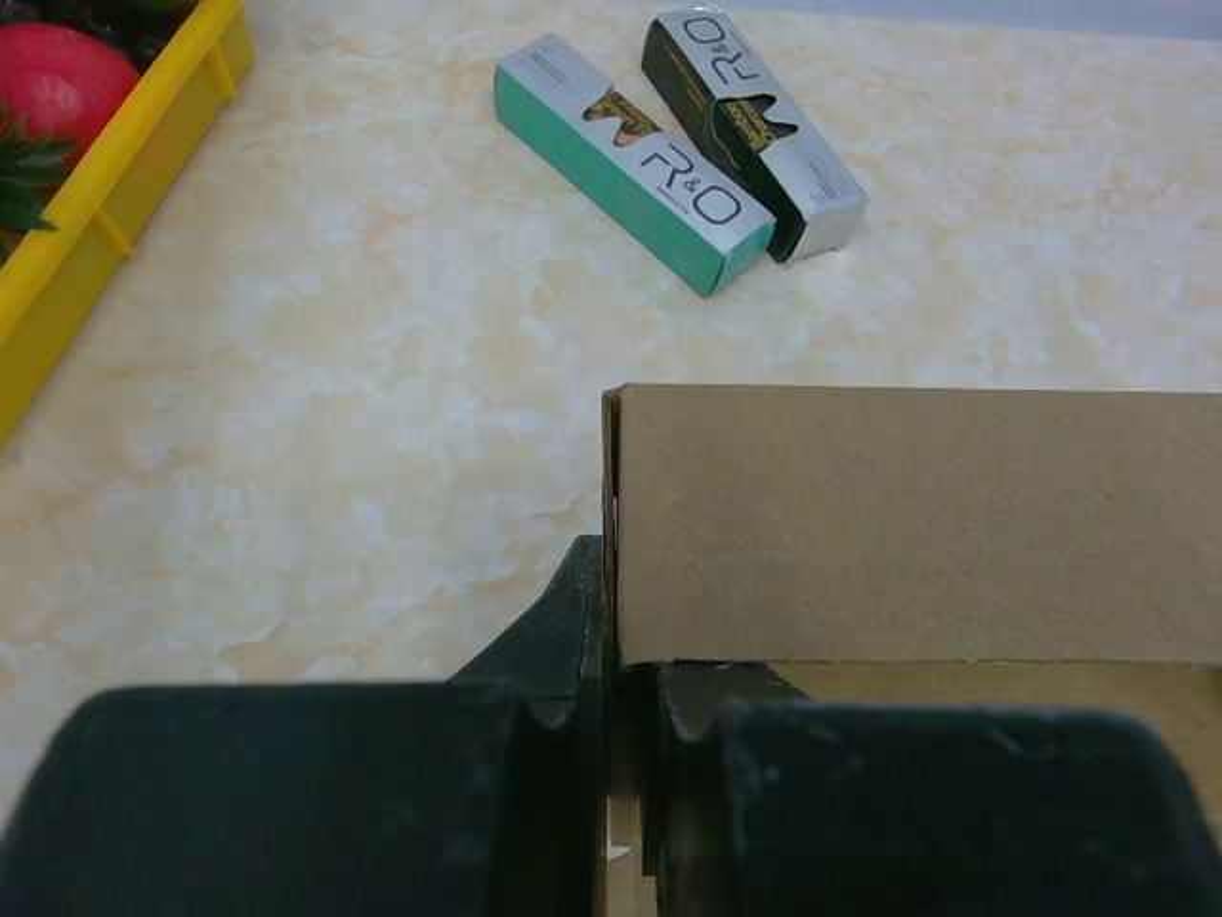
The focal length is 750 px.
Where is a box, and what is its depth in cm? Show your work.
Position in the image: (646, 176)
Edge pixels: (508, 56), (747, 264)
Size in pixels = √((747 − 508)² + (264 − 56)²) = 317 px
Actual size ≈ 19.1 cm
Depth = focal length × actual size / size in pixels = 750 × 19.1 / 317 = 45.2 cm
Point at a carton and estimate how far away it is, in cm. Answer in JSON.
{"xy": [902, 545], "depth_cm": 9.5}
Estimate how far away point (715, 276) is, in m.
0.420
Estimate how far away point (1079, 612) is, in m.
0.088
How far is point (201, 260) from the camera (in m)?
0.404
